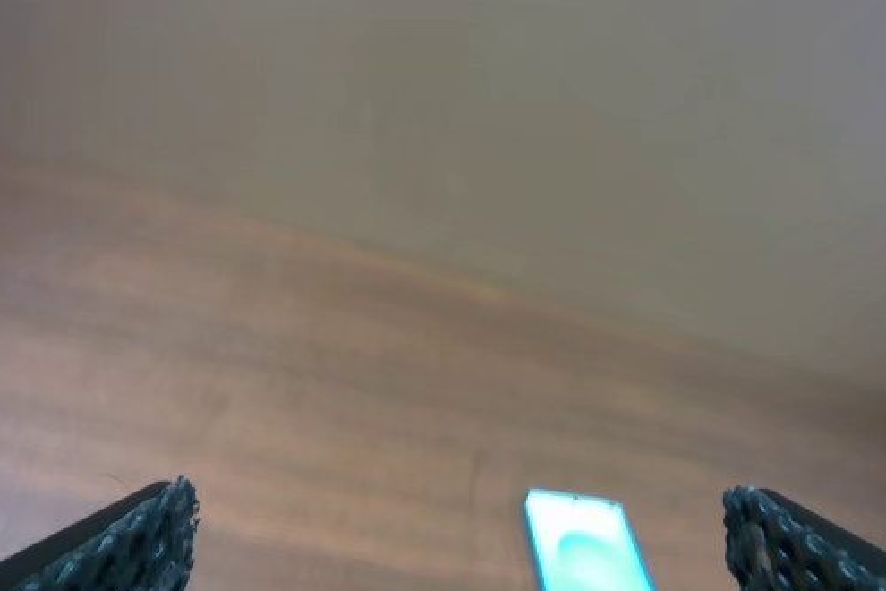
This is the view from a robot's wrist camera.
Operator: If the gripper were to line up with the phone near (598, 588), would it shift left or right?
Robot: I'm going with right.
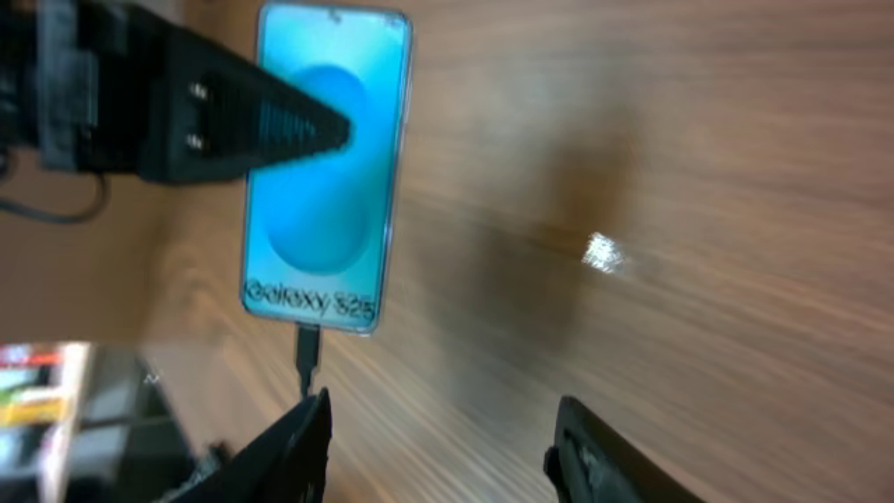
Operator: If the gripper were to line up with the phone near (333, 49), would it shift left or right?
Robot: I'm going with left.
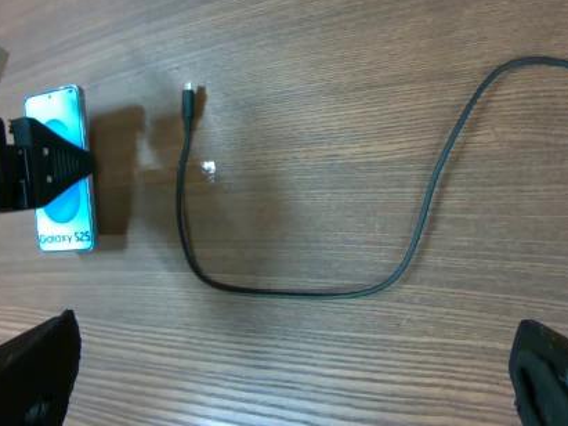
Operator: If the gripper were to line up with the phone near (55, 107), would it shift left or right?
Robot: I'm going with left.
